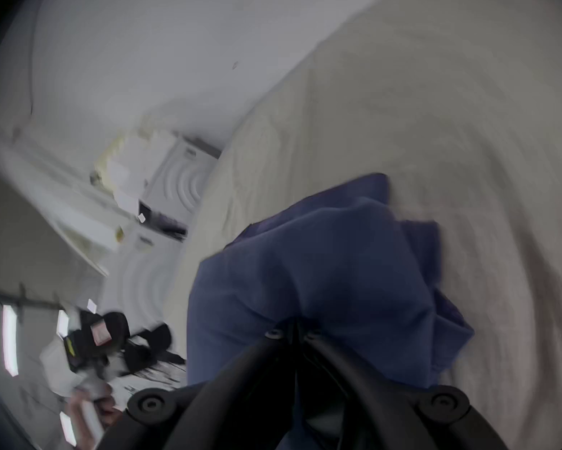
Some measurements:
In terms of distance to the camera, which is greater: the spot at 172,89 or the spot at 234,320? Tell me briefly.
Probably the spot at 172,89.
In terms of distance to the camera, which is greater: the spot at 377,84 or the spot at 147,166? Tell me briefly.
Probably the spot at 147,166.
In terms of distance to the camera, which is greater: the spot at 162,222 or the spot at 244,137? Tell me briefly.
Probably the spot at 162,222.
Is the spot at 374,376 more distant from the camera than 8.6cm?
No
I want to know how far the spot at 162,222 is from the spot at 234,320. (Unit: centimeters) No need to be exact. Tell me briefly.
116cm or so.
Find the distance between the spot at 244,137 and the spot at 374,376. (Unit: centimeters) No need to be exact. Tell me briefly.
roughly 74cm
